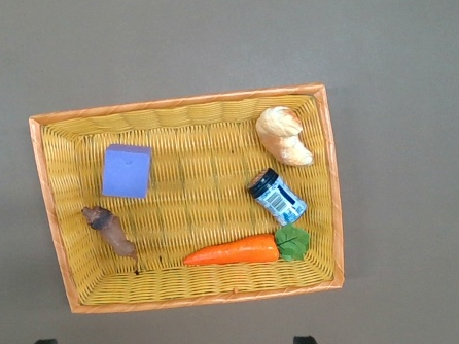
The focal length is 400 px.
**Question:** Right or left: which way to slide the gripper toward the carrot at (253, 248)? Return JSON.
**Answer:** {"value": "right"}

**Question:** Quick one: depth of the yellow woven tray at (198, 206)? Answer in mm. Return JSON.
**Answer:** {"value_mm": 605}

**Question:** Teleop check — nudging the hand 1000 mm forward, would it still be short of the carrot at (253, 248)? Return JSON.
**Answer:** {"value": false}

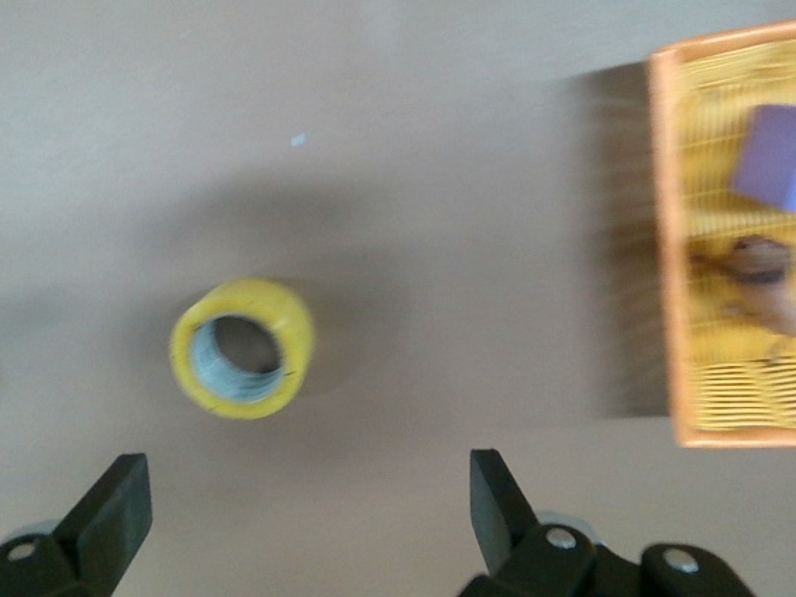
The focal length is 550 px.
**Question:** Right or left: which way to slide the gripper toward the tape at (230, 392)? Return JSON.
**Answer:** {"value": "left"}

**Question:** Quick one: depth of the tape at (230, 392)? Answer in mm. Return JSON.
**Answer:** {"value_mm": 473}

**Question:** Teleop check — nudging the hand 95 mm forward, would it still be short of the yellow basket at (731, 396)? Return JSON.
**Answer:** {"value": true}

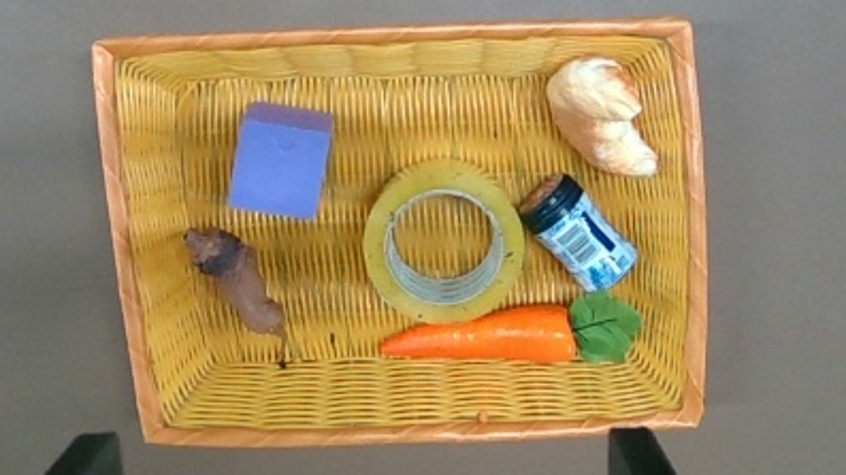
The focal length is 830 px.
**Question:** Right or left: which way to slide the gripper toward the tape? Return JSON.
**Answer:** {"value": "right"}

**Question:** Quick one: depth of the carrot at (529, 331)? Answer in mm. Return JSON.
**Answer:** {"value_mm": 594}

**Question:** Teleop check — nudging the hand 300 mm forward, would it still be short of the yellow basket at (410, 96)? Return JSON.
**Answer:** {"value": true}

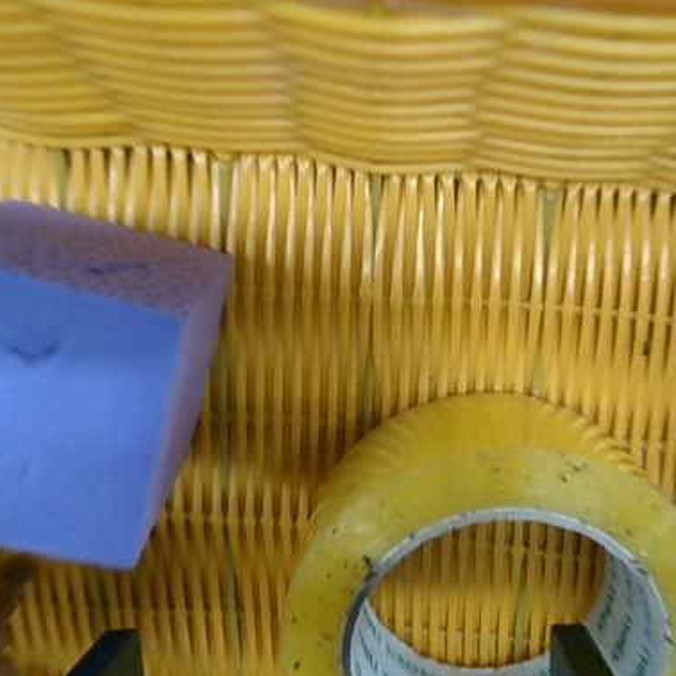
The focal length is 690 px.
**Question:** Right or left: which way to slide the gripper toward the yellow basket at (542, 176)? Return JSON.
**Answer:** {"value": "right"}

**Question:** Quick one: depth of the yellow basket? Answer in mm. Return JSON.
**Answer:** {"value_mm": 180}

